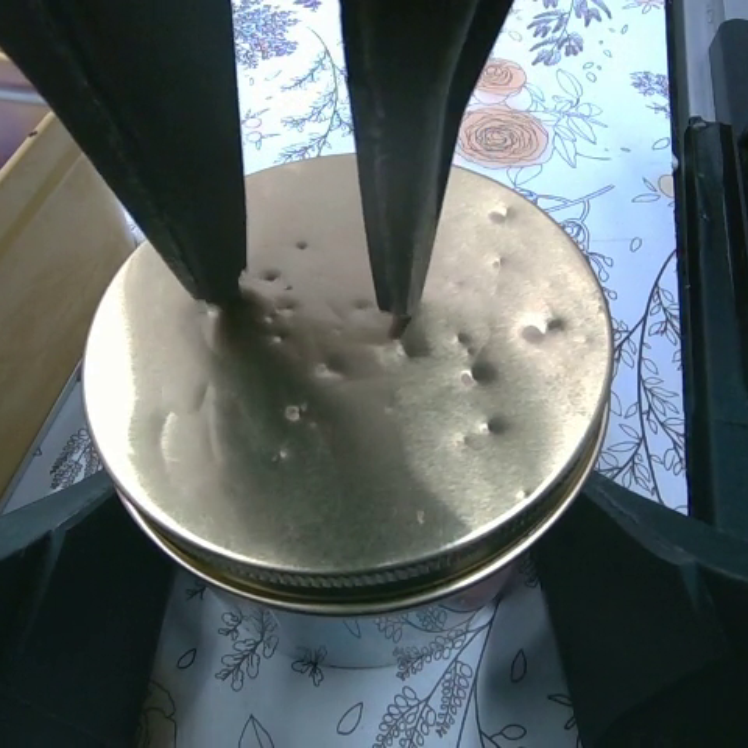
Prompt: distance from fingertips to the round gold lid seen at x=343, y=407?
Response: About 6.7 cm straight-line.

